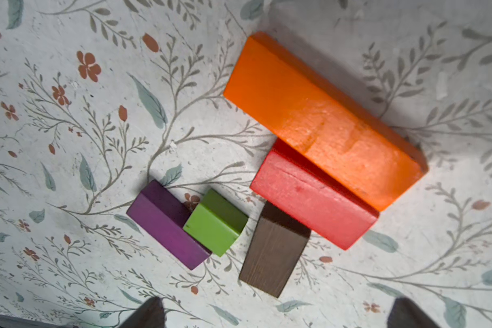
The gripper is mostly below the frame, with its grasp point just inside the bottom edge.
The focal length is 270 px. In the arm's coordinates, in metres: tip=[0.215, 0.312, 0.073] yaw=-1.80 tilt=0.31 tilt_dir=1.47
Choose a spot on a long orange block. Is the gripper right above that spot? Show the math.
Long orange block: pixel (325, 120)
Going straight down, the gripper lands at: (315, 213)
Error right in the image ≈ 0.001 m
Error up in the image ≈ 0.048 m
Image right, in the arm's axes = (cos(yaw), sin(yaw)) = (cos(-1.80), sin(-1.80)) = (-0.227, -0.974)
Image up, in the arm's axes = (-sin(yaw), cos(yaw)) = (0.974, -0.227)
Move = error right * image right + error up * image up = 0.001 * (-0.227, -0.974) + 0.048 * (0.974, -0.227) = (0.047, -0.012) m
Goal = tip + move = (0.215, 0.312) + (0.047, -0.012) = (0.262, 0.300) m
Length of the move = sqrt(0.047^2 + (-0.012)^2) = 0.049 m
Lined up (within 0.02 m)? 0.049 >= 0.02, so no
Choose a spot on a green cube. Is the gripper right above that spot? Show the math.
Green cube: pixel (216, 221)
Going straight down, the gripper lands at: (315, 213)
Error right in the image ≈ -0.059 m
Error up in the image ≈ -0.020 m
Image right, in the arm's axes = (cos(yaw), sin(yaw)) = (cos(-1.80), sin(-1.80)) = (-0.227, -0.974)
Image up, in the arm's axes = (-sin(yaw), cos(yaw)) = (0.974, -0.227)
Move = error right * image right + error up * image up = -0.059 * (-0.227, -0.974) + (-0.020) * (0.974, -0.227) = (-0.006, 0.062) m
Goal = tip + move = (0.215, 0.312) + (-0.006, 0.062) = (0.209, 0.374) m
Length of the move = sqrt((-0.006)^2 + 0.062^2) = 0.062 m
Lined up (within 0.02 m)? 0.062 >= 0.02, so no
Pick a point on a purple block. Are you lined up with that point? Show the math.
Purple block: pixel (165, 223)
Going straight down, the gripper lands at: (315, 213)
Error right in the image ≈ -0.098 m
Error up in the image ≈ -0.031 m
Image right, in the arm's axes = (cos(yaw), sin(yaw)) = (cos(-1.80), sin(-1.80)) = (-0.227, -0.974)
Image up, in the arm's axes = (-sin(yaw), cos(yaw)) = (0.974, -0.227)
Move = error right * image right + error up * image up = -0.098 * (-0.227, -0.974) + (-0.031) * (0.974, -0.227) = (-0.008, 0.102) m
Goal = tip + move = (0.215, 0.312) + (-0.008, 0.102) = (0.207, 0.414) m
Length of the move = sqrt((-0.008)^2 + 0.102^2) = 0.102 m
Lined up (within 0.02 m)? 0.102 >= 0.02, so no
